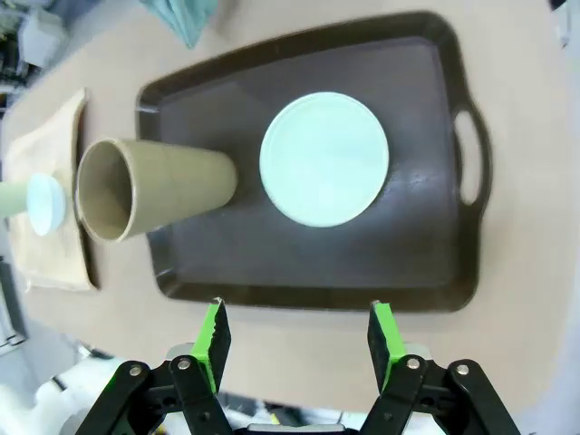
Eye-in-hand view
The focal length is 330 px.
how wide the mint bowl located at x=325, y=159 is?
approx. 113 millimeters
Looking at this photo, what's the depth of the mint bowl located at x=325, y=159?
approx. 319 millimeters
